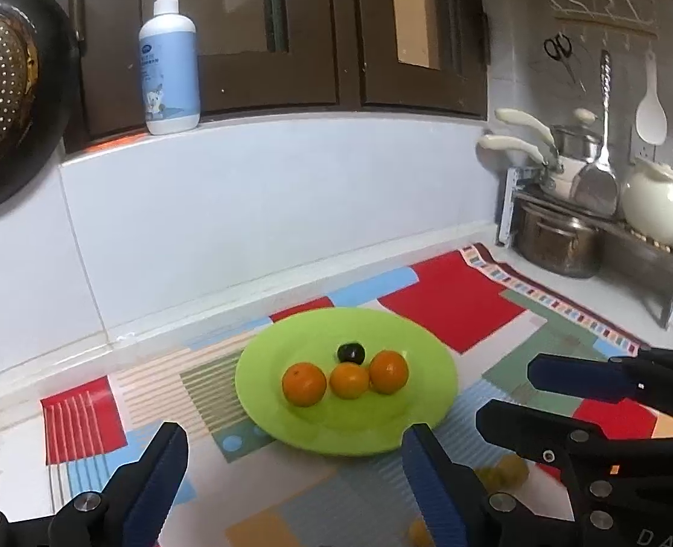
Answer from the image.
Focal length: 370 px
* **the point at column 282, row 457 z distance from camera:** 27.5 centimeters
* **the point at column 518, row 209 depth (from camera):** 66.7 centimeters
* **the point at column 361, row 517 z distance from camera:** 22.5 centimeters
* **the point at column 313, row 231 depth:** 47.0 centimeters
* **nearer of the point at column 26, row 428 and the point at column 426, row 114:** the point at column 26, row 428
